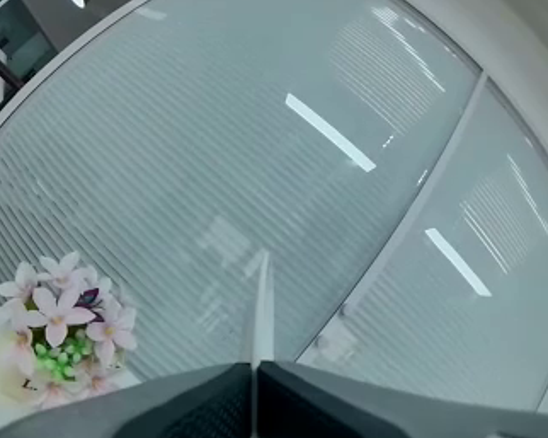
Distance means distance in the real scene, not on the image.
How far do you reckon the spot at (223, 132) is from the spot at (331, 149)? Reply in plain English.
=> Approximately 0.292 m.
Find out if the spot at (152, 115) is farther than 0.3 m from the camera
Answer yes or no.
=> Yes.
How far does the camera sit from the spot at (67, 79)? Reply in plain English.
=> About 0.605 m.
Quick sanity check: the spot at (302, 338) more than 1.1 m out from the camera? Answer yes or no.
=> No.
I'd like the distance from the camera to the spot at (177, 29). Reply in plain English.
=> 0.700 m, roughly.
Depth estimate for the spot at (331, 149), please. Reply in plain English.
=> 0.696 m from the camera.
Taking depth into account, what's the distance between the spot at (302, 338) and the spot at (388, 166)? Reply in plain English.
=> Just about 0.532 m.
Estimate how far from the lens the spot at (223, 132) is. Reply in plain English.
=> About 0.653 m from the camera.
